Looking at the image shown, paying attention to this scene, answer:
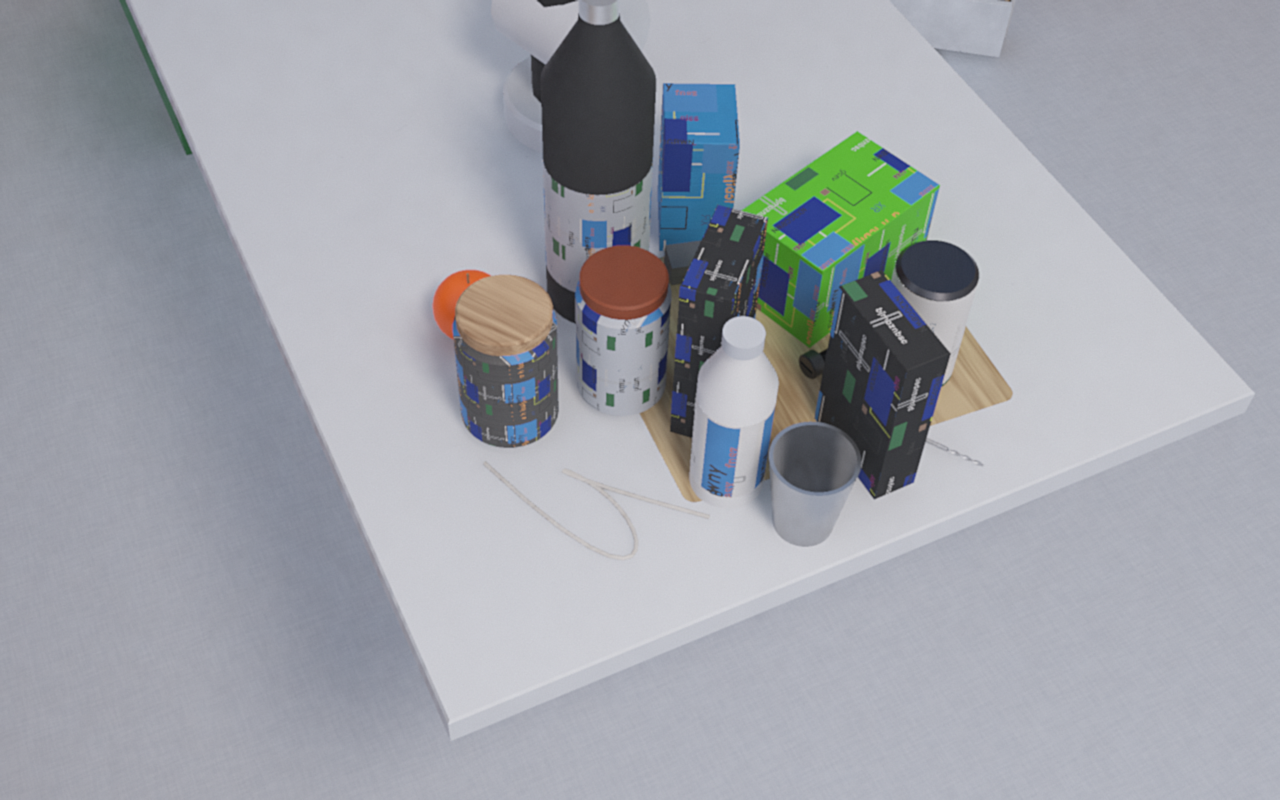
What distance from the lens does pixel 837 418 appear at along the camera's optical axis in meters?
1.213

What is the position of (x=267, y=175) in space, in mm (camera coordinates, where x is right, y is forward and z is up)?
(-345, 1418, 208)

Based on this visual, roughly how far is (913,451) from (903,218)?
0.219 m

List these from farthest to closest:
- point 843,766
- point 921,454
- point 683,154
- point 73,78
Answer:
1. point 73,78
2. point 843,766
3. point 683,154
4. point 921,454

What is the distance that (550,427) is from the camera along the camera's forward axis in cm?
123.0

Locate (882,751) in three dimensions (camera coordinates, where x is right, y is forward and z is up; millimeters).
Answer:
(293, 1845, -424)

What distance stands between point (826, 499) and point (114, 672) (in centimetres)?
113.0

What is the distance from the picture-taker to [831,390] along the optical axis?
1.205m

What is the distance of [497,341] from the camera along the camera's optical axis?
1.129 m

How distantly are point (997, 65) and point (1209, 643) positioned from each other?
1151mm

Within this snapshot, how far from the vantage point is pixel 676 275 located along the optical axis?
52.57 inches

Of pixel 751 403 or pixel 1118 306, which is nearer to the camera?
pixel 751 403

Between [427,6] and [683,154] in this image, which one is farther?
[427,6]

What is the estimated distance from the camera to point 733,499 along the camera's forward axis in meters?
1.186

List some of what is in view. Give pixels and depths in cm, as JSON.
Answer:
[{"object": "cup", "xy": [810, 470], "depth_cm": 118.0}]

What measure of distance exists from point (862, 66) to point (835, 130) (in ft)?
0.340

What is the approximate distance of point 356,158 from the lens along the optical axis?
1.436 m

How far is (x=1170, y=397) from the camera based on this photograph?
50.39 inches
